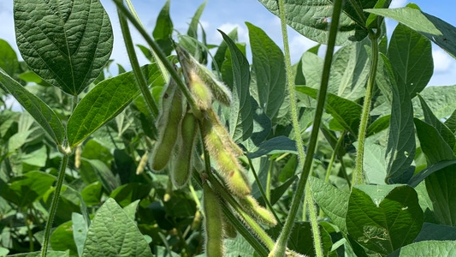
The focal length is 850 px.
[INFO] the plant stem located at x=366, y=112 z-depth (m): 0.567
